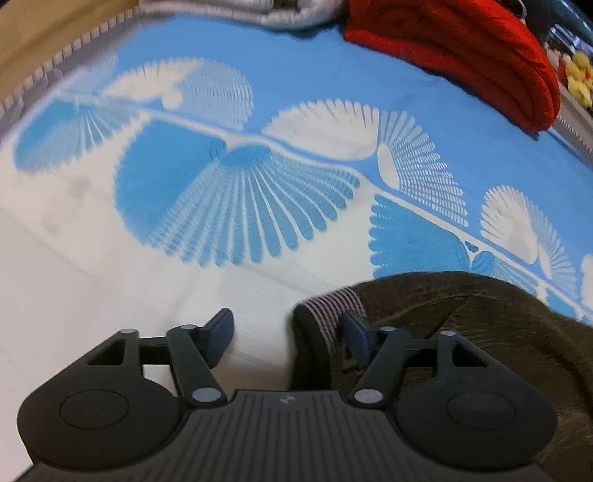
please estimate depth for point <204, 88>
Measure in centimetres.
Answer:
Approx. 34.4 cm
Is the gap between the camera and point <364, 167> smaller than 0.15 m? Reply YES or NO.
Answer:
NO
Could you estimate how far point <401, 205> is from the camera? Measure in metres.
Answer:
Approx. 0.288 m
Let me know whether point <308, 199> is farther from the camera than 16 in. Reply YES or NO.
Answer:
NO
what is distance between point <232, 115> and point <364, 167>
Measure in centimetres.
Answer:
Approx. 17.7 cm
